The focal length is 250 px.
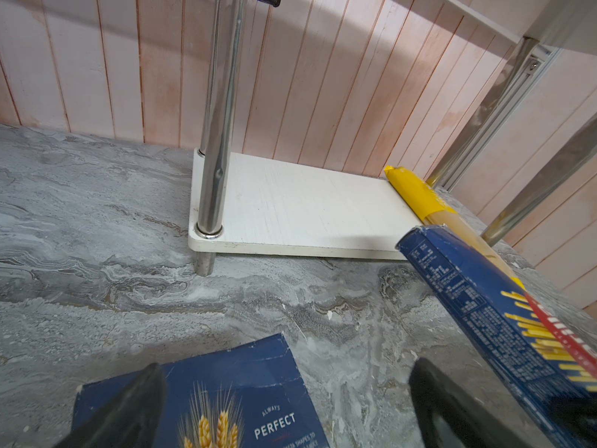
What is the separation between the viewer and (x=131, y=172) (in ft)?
1.288

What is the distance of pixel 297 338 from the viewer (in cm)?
28.4

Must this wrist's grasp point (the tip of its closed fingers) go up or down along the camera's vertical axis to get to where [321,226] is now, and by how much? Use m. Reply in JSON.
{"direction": "up", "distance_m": 0.050}

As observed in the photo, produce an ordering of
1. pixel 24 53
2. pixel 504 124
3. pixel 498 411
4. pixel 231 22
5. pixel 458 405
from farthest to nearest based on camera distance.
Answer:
pixel 504 124
pixel 24 53
pixel 498 411
pixel 231 22
pixel 458 405

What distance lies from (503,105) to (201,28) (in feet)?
2.694

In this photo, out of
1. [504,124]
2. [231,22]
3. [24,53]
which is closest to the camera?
[231,22]

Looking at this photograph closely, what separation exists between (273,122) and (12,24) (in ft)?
1.384

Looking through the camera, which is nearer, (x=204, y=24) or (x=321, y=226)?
(x=321, y=226)

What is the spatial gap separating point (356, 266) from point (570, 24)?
359 mm

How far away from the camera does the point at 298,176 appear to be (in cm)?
42.7

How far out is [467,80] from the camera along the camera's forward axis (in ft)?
2.257

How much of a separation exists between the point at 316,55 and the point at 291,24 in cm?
7.2

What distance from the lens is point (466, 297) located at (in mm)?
225

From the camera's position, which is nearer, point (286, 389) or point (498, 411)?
point (286, 389)

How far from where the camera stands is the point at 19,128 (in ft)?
1.252

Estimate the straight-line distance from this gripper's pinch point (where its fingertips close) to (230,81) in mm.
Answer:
178

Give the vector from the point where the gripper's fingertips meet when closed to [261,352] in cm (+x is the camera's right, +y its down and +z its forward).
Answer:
(-2.3, 3.8, 9.5)

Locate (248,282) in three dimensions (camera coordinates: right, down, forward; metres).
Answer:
(-0.065, 0.070, 0.316)

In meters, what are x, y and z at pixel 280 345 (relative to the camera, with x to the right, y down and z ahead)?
(-0.015, 0.090, 0.196)

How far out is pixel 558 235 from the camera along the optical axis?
0.657m

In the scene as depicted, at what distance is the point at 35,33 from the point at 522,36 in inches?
29.44

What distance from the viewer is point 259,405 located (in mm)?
164

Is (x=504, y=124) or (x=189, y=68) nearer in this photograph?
(x=189, y=68)

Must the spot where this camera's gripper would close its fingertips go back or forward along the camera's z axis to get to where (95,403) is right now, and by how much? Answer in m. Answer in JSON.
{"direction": "forward", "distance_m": 0.044}

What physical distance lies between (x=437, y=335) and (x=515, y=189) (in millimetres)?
610

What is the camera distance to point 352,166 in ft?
2.394

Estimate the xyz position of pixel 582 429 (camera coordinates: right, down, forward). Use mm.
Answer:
(197, 133, 179)
